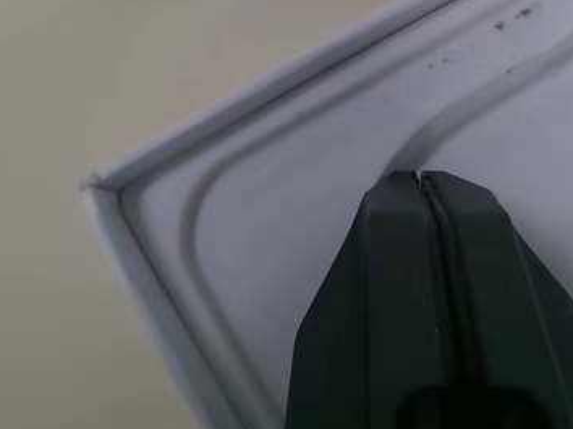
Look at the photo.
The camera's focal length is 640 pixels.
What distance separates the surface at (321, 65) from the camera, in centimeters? Depth: 10 centimeters.
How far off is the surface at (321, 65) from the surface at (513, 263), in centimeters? 4 centimeters or so.
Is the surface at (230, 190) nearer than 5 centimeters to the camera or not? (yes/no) No
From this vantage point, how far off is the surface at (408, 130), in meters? Maybe 0.10 meters.
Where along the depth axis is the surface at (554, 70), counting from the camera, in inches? 4 inches, roughly.
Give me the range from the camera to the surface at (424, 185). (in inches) Approximately 3 inches.
